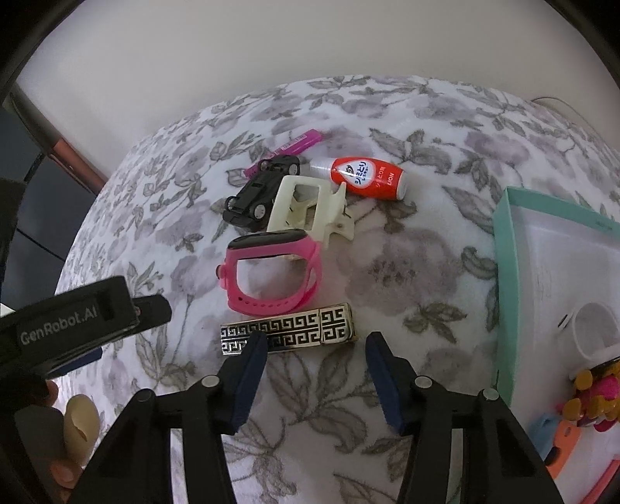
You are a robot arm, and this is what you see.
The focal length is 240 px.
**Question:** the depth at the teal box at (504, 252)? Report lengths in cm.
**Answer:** The camera sees the teal box at (504, 252) at a depth of 10.2cm.

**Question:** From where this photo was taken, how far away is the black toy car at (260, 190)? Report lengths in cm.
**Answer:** From the lens, the black toy car at (260, 190) is about 16.1cm away.

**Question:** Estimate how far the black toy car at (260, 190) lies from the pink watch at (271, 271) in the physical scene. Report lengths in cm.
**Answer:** The estimated distance from the black toy car at (260, 190) to the pink watch at (271, 271) is 5.9cm.

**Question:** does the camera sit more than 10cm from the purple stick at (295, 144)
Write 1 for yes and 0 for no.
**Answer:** 1

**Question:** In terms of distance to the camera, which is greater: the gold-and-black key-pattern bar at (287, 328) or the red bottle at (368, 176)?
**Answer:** Of the gold-and-black key-pattern bar at (287, 328) and the red bottle at (368, 176), the more distant from the viewpoint is the red bottle.

